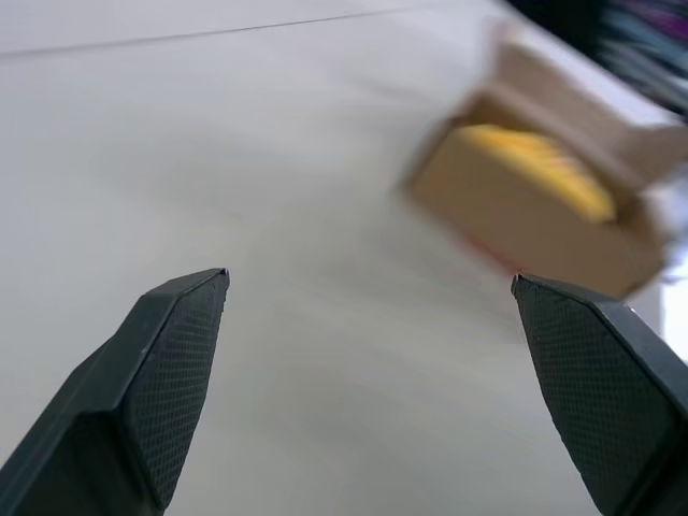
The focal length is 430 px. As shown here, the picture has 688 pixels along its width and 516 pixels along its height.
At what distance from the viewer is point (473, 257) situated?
26.7cm

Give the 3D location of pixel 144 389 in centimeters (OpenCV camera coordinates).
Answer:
(-2.9, 1.9, 6.1)

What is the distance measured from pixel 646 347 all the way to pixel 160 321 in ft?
0.248

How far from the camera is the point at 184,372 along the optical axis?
0.245 ft

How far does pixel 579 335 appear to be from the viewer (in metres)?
0.075

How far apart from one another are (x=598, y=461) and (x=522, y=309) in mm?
38

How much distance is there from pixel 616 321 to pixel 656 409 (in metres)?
0.015

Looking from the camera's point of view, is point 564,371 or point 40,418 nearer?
point 40,418

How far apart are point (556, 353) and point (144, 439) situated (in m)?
0.074

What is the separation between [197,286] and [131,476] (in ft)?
0.113

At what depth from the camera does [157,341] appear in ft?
0.212

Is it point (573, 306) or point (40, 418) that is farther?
point (573, 306)

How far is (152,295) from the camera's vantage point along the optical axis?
76mm

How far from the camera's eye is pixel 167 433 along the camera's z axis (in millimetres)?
68

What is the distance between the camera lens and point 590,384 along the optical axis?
0.071m

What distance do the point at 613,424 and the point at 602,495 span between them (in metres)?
0.013

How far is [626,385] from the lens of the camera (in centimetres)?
6.3

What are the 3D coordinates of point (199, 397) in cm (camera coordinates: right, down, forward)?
(-2.9, 2.7, 8.3)

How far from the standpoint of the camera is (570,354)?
77mm

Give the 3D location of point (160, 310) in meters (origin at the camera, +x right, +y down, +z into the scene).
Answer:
(-0.031, 0.009, 0.070)
